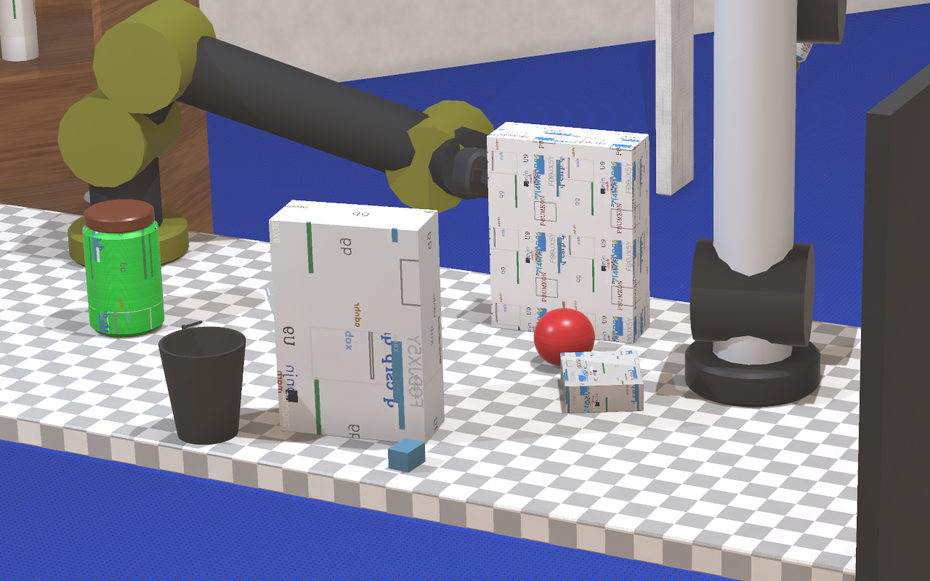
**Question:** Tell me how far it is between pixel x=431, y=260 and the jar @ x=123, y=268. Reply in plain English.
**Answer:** Taking depth into account, pixel x=431, y=260 and the jar @ x=123, y=268 are 0.44 m apart.

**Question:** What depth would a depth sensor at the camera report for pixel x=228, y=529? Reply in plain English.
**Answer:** The range from the camera to pixel x=228, y=529 is 4.15 m.

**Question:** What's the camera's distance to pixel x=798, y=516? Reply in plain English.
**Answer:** From the lens, pixel x=798, y=516 is about 2.43 m away.

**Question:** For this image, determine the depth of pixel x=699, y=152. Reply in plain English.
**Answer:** Pixel x=699, y=152 lies at roughly 5.92 m from the camera.

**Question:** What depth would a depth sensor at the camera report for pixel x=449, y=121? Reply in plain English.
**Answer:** In camera coordinates, pixel x=449, y=121 has a depth of 3.16 m.

